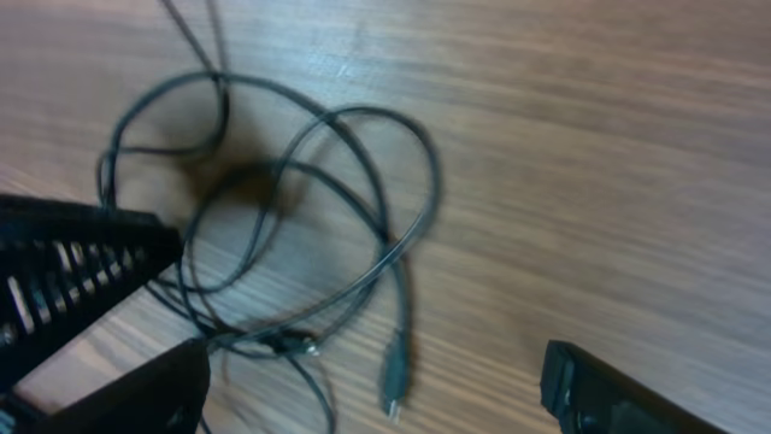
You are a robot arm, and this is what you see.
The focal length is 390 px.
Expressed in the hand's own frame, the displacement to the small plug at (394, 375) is 1 cm right, 9 cm down and 8 cm forward.
